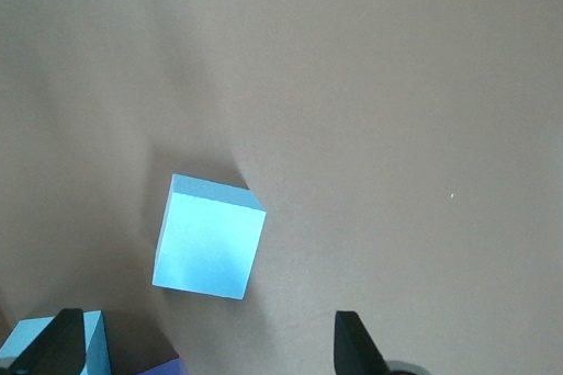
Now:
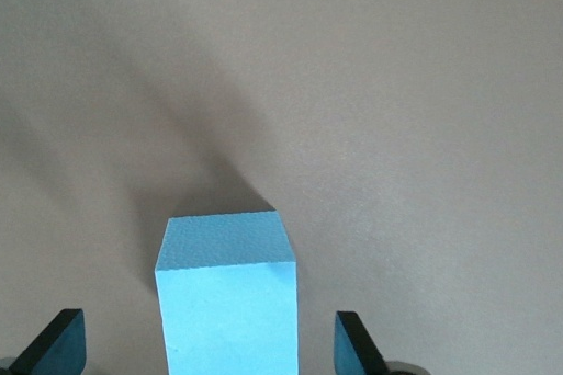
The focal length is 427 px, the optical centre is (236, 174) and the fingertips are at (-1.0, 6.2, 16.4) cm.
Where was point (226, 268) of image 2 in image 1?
[220, 204]
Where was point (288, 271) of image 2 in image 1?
[260, 218]
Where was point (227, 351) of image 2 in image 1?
[202, 266]
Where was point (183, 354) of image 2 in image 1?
[170, 260]
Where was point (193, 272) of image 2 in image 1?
[198, 200]
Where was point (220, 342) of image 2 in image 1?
[199, 258]
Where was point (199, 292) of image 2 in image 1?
[196, 216]
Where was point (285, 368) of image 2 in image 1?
[236, 291]
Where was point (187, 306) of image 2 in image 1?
[185, 224]
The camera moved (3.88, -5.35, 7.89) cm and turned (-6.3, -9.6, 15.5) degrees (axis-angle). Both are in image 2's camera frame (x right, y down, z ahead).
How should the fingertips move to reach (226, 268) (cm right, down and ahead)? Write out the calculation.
In image 1: (220, 204)
Lens distortion: small
With the camera's turn undone = (220, 204) rotated by (6.3, 9.6, -15.5) degrees = (293, 151)
Disparity in y = 151 − 268 = -117 px
Pixels from centre = 151 − 174 = -23 px
Depth = (focal length × move down − pixels from centre × move ahead) ÷ disparity = (427 × (-5.35) − (-23) × 7.89) ÷ (-117) = (-2284.45 − (-181.47)) ÷ (-117) = -2102.98 ÷ (-117) = 18.0 cm
Right of the camera = (x − centre x) × depth ÷ focal length = (226 − 236) × 18.0 ÷ 427 = -0.4 cm
Down from the camera = (y − centre y) × depth ÷ focal length = (268 − 174) × 18.0 ÷ 427 = 4.0 cm
From the fingertips = (right, down, depth) − fingertips = (-0.4, 4.0, 18.0) − (-1.0, 6.2, 16.4) = (0.6, -2.2, 1.6) cm
Would the fingertips close on that exact spot? no
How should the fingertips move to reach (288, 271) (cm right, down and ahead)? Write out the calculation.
In image 1: (260, 218)
Lens distortion: small
With the camera's turn undone = (260, 218) rotated by (6.3, 9.6, -15.5) degrees = (337, 154)
Disparity in y = 154 − 271 = -117 px
Pixels from centre = 154 − 174 = -20 px
Depth = (focal length × move down − pixels from centre × move ahead) ÷ disparity = (427 × (-5.35) − (-20) × 7.89) ÷ (-117) = (-2284.45 − (-157.8)) ÷ (-117) = -2126.65 ÷ (-117) = 18.2 cm
Right of the camera = (x − centre x) × depth ÷ focal length = (288 − 236) × 18.2 ÷ 427 = 2.2 cm
Down from the camera = (y − centre y) × depth ÷ focal length = (271 − 174) × 18.2 ÷ 427 = 4.1 cm
From the fingertips = (right, down, depth) − fingertips = (2.2, 4.1, 18.2) − (-1.0, 6.2, 16.4) = (3.2, -2.1, 1.8) cm
Would the fingertips close on that exact spot? no
